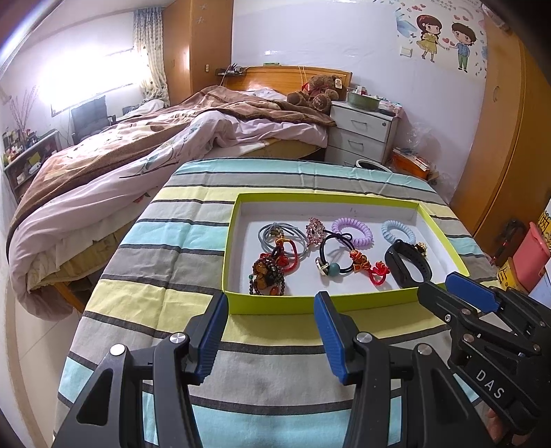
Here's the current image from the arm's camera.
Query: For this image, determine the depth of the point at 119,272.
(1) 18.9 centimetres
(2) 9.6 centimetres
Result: 1
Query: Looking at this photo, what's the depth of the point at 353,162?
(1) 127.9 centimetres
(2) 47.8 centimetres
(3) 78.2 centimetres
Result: 1
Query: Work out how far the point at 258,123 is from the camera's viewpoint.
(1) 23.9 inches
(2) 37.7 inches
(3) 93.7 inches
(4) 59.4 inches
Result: 2
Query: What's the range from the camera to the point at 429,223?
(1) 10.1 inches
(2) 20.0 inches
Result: 1
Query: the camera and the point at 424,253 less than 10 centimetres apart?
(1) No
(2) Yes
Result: 1
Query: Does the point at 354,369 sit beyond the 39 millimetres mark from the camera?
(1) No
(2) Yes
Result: 2
